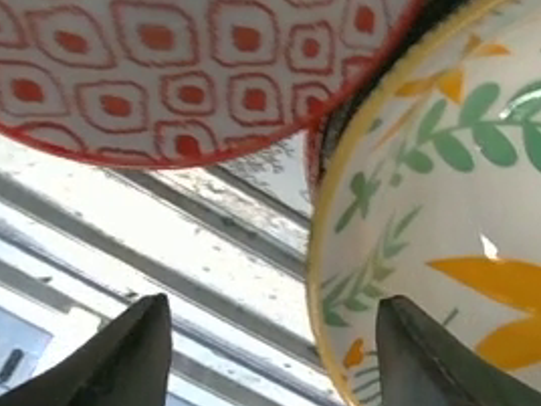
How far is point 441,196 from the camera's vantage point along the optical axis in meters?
0.185

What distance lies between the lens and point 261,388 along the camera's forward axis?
30.7cm

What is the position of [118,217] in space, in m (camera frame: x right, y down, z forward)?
(-0.053, 0.005, 0.277)

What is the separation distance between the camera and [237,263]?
285 millimetres

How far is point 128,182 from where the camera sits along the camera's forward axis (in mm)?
272

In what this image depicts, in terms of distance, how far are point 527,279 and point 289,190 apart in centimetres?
9.8

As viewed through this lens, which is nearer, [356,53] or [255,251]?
[356,53]

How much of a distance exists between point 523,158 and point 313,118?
2.33 inches

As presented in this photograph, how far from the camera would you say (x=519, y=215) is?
0.189 metres

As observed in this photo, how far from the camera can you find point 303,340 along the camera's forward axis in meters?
0.298

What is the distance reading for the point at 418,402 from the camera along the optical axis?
0.112 meters

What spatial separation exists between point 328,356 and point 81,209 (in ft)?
0.478

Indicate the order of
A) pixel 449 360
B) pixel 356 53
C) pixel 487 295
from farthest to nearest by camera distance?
pixel 487 295, pixel 356 53, pixel 449 360

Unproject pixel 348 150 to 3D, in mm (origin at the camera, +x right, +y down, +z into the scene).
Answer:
(13, -9, 135)

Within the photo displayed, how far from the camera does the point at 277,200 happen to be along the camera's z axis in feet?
0.899

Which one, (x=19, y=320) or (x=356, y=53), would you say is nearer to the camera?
(x=356, y=53)

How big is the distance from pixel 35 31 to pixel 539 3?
0.107 metres

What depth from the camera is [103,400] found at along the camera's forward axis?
9.7 cm

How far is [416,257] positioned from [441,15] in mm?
63

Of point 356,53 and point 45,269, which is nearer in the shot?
point 356,53

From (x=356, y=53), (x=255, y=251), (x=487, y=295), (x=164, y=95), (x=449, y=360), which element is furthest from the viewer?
(x=255, y=251)

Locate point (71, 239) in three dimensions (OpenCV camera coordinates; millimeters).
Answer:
(-70, 13, 281)

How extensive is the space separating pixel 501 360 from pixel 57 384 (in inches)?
4.82
